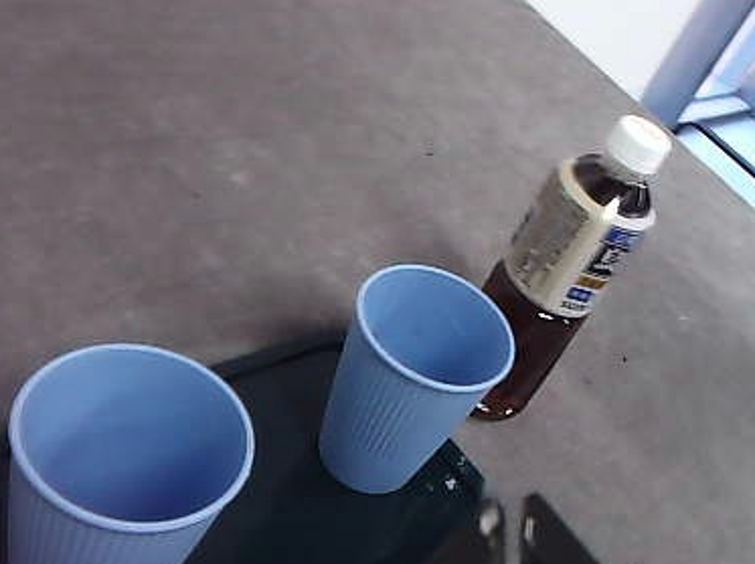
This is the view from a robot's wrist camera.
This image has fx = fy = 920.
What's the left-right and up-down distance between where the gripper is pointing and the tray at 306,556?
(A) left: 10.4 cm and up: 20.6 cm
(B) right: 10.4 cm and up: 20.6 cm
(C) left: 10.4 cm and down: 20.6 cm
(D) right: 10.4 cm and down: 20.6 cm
C

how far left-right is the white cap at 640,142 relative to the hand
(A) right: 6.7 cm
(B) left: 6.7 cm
A

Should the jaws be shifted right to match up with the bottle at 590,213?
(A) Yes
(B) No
A

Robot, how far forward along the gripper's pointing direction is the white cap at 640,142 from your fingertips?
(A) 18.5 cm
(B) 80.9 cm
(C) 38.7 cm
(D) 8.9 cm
C

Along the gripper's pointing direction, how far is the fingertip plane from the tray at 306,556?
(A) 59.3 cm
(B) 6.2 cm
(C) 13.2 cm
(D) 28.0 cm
D

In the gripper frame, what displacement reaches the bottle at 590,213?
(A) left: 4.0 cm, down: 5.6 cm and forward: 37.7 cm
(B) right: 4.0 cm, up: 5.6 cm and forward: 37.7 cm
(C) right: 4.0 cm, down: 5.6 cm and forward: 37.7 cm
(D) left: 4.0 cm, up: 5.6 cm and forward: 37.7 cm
C

